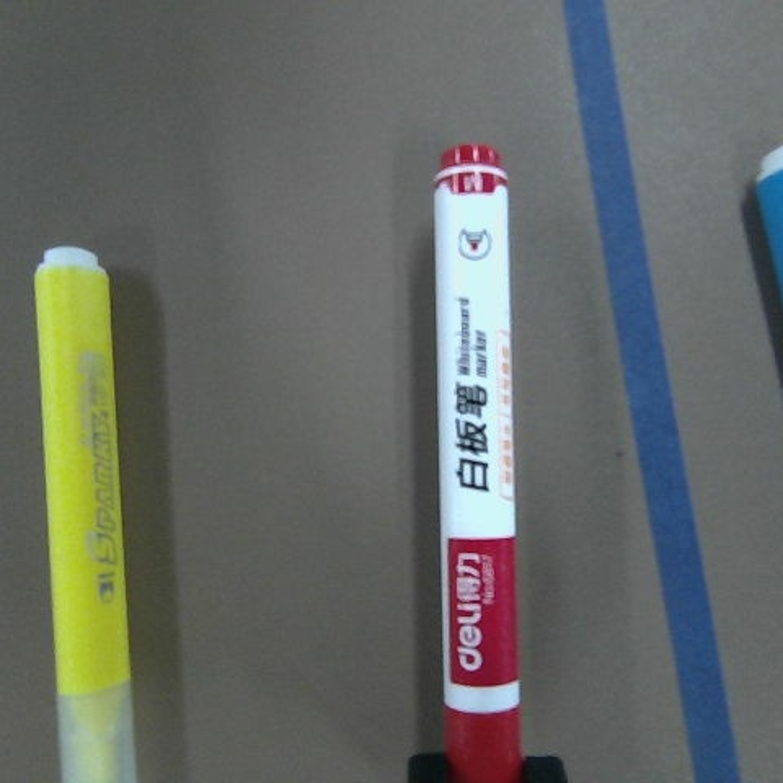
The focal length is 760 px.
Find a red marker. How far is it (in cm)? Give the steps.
Location: (472, 253)
Endpoints: (439, 465), (512, 463)
Size in the image = √((512 - 439)² + (465 - 463)²) = 73 px
Real size ≈ 1.4 cm
Depth = focal length · real size / size in the image = 760 · 1.4 / 73 = 14.6 cm
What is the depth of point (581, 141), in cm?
18.2
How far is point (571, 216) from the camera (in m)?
0.180
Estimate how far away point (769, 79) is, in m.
0.182
